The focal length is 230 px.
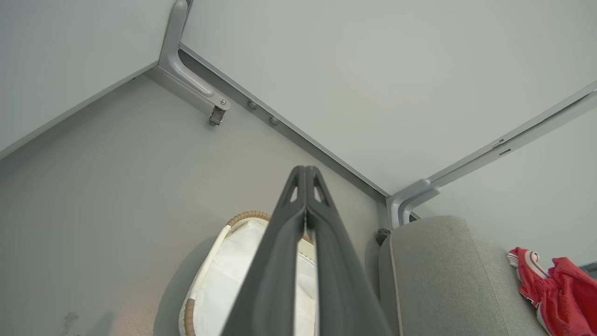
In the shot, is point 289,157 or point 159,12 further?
point 289,157

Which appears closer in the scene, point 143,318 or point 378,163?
point 143,318

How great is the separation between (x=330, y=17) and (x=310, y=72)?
148 millimetres

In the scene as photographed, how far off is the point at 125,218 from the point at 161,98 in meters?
0.347

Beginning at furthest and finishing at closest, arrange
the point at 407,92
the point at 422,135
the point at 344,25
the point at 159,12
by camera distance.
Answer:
the point at 422,135, the point at 407,92, the point at 344,25, the point at 159,12

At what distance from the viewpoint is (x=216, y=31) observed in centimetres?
62.7

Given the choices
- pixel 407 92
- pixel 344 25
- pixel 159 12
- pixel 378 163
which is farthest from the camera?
pixel 378 163

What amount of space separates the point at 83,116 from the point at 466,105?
97.6 cm

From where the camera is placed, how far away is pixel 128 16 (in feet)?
1.252

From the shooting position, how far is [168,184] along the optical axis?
1.663 feet

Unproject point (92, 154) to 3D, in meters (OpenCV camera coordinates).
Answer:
(-0.421, -0.013, 0.447)

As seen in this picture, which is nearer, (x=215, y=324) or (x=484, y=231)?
(x=215, y=324)

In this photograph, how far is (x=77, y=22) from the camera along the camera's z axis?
0.966 ft

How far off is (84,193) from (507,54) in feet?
3.243

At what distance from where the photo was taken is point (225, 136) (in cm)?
68.6

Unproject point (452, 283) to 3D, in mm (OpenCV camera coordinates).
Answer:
(347, 278, 500)

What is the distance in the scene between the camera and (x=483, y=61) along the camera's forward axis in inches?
22.28

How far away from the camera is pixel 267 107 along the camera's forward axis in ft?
2.503

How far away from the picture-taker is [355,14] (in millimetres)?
549

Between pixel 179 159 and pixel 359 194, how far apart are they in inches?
27.00

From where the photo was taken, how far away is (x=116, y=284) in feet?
1.200

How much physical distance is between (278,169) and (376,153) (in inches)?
13.97

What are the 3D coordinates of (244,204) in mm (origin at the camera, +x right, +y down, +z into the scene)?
(-144, 114, 597)
